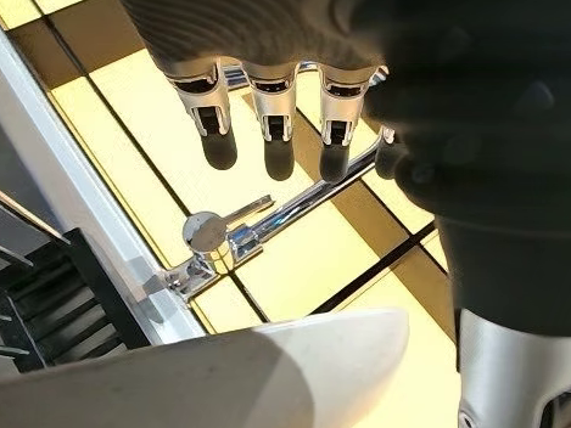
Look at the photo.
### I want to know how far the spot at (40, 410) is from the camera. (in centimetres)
approximately 7.3 centimetres

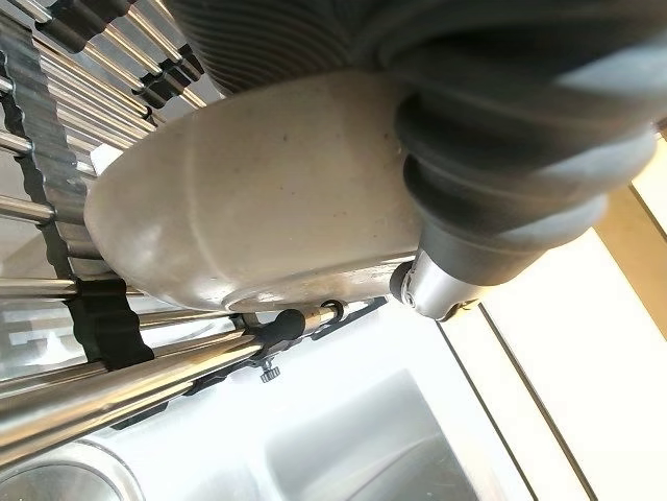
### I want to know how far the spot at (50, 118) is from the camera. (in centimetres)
approximately 15.9 centimetres

